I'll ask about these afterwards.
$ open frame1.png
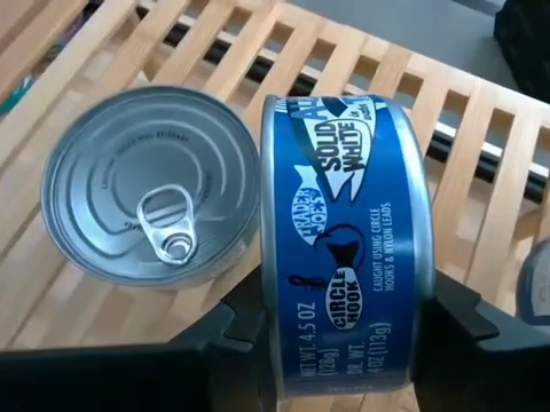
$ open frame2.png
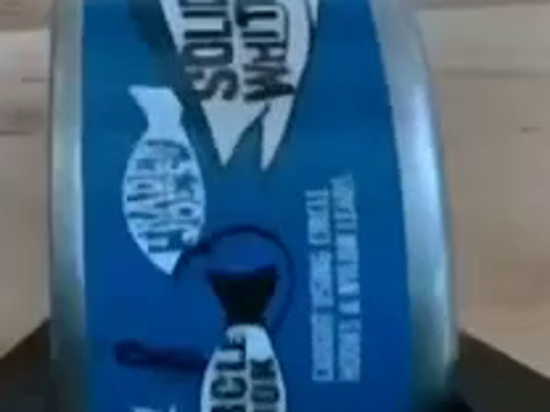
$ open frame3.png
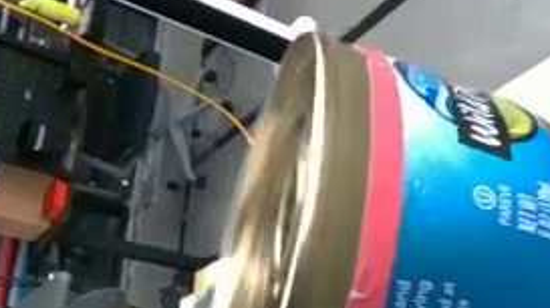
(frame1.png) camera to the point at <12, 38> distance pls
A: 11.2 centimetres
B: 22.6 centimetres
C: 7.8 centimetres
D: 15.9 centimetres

B

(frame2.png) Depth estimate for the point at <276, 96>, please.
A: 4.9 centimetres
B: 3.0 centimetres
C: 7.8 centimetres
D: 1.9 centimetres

C

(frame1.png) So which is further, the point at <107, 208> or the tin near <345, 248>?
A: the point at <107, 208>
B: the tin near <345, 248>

A

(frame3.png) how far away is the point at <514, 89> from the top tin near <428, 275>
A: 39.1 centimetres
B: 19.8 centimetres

B

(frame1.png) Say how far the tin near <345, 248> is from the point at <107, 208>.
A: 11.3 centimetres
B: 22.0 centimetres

A

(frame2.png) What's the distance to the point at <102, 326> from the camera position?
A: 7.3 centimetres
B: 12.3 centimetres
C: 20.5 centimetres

A

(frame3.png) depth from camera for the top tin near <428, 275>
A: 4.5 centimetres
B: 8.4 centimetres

B

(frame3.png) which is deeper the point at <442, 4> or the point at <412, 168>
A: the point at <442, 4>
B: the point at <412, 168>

A

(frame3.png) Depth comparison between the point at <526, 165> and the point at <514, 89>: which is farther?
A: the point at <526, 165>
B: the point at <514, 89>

B

